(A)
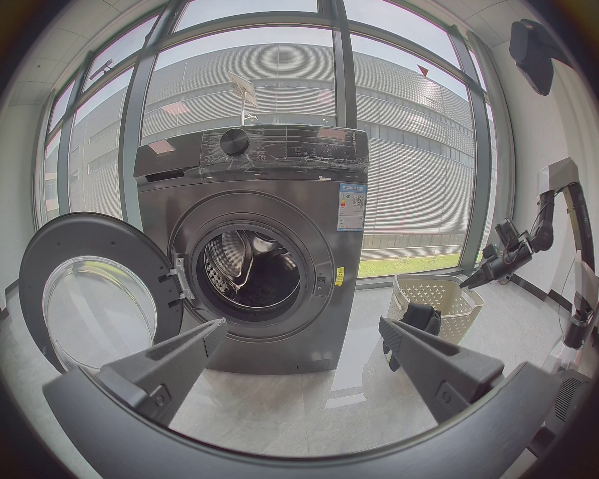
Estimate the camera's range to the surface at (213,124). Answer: 0.821 m or so.
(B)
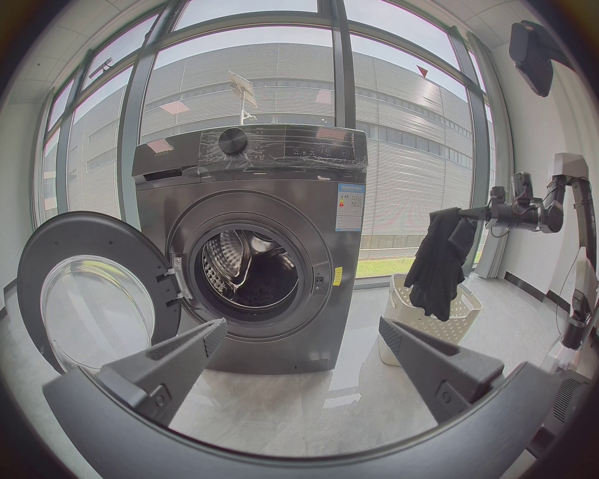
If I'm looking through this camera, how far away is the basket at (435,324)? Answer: Around 0.433 m.
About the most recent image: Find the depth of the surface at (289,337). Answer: Roughly 0.466 m from the viewpoint.
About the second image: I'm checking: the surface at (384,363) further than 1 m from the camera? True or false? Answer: False
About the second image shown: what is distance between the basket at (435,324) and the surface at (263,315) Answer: roughly 0.608 m
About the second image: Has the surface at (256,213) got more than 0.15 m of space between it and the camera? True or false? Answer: True
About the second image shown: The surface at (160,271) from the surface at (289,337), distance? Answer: approx 0.416 m
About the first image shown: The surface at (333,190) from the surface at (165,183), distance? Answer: I'd say 0.399 m.
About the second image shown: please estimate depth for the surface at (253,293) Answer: 0.535 m from the camera.
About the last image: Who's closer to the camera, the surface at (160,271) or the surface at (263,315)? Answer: The surface at (160,271) is closer to the camera.
